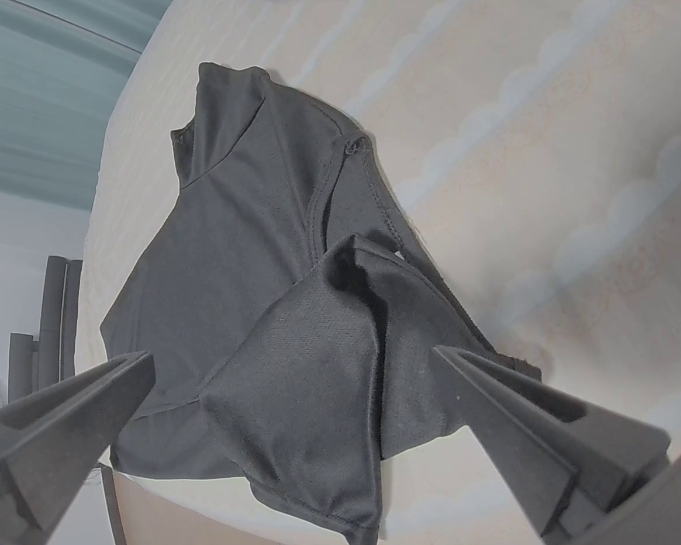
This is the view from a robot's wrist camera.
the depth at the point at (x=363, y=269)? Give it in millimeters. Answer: 164 mm
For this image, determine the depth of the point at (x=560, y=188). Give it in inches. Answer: 4.7 in
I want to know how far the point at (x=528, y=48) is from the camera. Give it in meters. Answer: 0.119 m
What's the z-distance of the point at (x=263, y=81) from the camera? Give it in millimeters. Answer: 225 mm
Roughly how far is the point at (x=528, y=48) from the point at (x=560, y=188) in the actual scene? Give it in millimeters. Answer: 75 mm
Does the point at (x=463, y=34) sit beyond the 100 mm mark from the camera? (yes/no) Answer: yes
